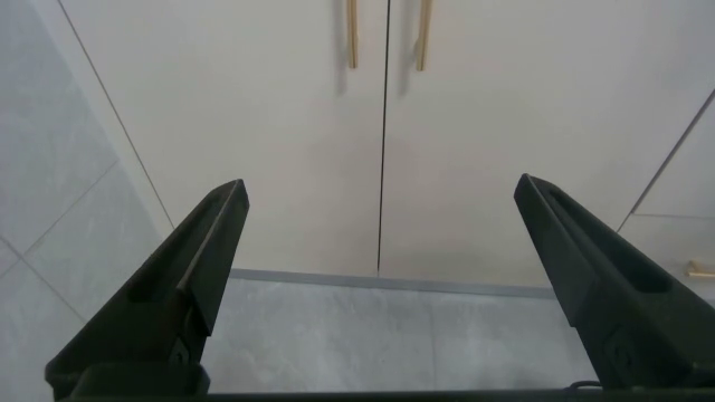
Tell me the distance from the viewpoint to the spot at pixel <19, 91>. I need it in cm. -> Approx. 40.4 cm
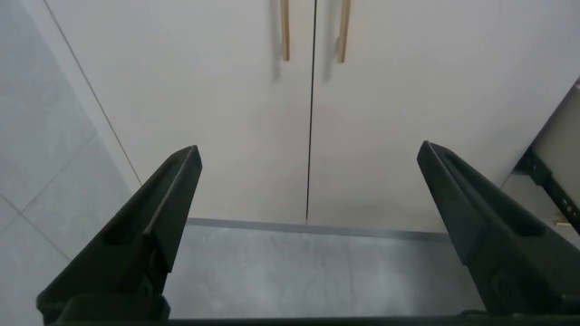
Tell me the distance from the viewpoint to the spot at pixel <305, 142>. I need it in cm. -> Approx. 53.0 cm
